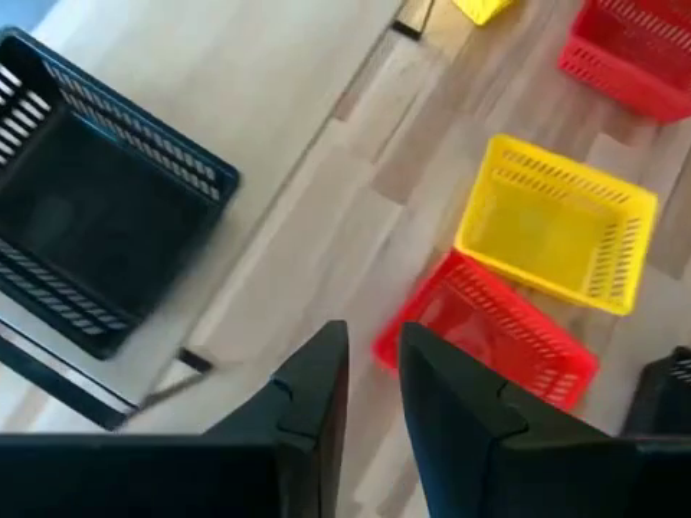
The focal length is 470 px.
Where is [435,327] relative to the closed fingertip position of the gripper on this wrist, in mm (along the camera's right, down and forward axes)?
(73, 42, 317)

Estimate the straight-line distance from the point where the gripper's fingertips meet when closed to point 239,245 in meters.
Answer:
0.191

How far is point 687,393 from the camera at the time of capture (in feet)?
1.397

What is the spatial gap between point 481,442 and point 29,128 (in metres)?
0.326

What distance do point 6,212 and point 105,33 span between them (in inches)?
5.21

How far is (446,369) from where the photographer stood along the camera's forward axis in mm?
79

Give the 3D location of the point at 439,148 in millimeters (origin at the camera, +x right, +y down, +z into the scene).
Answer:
(93, -109, 462)

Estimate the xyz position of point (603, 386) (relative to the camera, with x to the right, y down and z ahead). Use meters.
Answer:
(0.236, 0.116, 0.425)

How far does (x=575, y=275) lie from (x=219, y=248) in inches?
13.17

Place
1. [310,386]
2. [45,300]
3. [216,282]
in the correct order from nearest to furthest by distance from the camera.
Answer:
[310,386]
[45,300]
[216,282]

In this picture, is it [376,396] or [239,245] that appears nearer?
[239,245]

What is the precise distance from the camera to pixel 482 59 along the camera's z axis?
48.5 cm

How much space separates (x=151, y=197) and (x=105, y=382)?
11.1 centimetres

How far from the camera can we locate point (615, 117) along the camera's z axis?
480 mm

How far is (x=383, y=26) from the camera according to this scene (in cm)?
31.7

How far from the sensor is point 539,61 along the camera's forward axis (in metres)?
0.488

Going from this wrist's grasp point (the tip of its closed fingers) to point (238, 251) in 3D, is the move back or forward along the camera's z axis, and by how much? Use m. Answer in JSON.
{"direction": "forward", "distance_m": 0.174}

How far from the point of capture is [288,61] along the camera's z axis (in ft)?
1.012

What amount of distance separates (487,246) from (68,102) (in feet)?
1.163

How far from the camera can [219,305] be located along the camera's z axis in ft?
1.377

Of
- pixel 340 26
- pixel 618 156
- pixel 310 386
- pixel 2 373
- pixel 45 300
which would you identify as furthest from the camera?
pixel 618 156

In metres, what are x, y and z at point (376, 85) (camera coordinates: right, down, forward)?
(0.031, -0.175, 0.471)

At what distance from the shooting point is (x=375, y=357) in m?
0.418

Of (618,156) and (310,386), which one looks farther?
(618,156)

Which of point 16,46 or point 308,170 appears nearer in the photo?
point 16,46

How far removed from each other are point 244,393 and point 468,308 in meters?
0.216

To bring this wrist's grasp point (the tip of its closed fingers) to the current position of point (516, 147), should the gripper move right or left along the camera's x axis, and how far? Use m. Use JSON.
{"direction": "right", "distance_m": 0.140}
